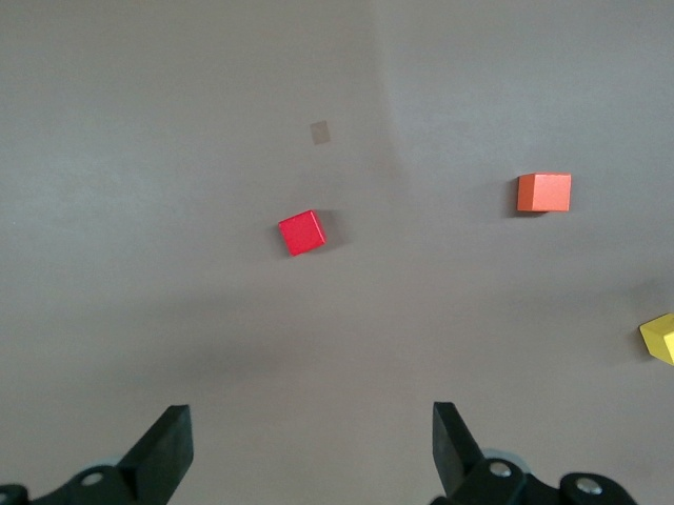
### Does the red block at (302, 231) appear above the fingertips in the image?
yes

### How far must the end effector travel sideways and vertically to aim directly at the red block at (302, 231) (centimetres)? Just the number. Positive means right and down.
[-3.9, -6.2]

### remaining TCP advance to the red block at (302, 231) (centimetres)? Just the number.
37.6

